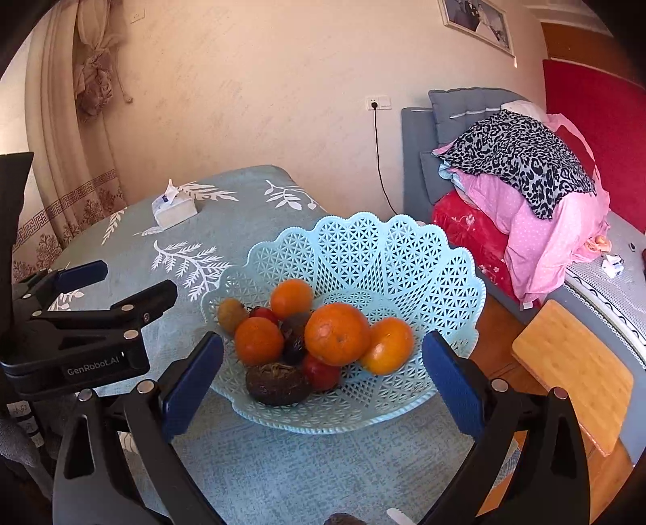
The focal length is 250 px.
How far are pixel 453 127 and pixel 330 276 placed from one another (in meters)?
1.488

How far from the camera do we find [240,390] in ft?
0.449

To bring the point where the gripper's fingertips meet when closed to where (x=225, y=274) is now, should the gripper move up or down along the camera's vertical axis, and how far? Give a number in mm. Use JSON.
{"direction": "up", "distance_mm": 27}

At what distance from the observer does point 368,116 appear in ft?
4.180

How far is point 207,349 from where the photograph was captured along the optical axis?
0.295 feet

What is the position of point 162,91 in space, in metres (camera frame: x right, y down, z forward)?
(-0.799, -0.885, 0.837)

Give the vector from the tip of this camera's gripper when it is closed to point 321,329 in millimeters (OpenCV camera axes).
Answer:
(0, 0, 8)

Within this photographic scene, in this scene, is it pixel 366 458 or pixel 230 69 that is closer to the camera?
pixel 366 458

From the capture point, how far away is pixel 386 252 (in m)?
0.241

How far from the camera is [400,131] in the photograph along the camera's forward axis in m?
1.377

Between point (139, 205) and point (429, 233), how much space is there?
74.4 centimetres

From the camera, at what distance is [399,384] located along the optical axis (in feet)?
0.452

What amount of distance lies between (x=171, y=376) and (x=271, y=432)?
10.3 centimetres

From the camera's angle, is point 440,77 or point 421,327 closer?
point 421,327

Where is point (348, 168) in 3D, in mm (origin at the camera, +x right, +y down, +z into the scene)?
(174, -584, 1412)

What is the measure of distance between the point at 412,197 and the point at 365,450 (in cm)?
162.9

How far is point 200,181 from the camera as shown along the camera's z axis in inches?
24.99

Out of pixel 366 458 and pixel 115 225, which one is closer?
pixel 366 458

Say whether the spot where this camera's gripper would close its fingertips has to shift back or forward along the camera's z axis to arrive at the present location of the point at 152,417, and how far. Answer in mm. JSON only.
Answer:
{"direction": "back", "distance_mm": 80}

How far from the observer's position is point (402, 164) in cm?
150.1

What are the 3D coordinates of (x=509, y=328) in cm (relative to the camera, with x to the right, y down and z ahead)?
(90.5, 29.9, 90.2)

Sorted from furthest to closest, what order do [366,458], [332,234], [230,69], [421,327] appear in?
[230,69], [332,234], [421,327], [366,458]

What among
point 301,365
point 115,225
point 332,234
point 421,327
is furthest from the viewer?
point 115,225

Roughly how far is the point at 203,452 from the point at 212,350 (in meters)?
0.108

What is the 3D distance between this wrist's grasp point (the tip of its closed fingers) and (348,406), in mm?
51

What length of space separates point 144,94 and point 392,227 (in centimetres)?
140.1

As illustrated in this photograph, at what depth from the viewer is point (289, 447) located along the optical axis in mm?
128
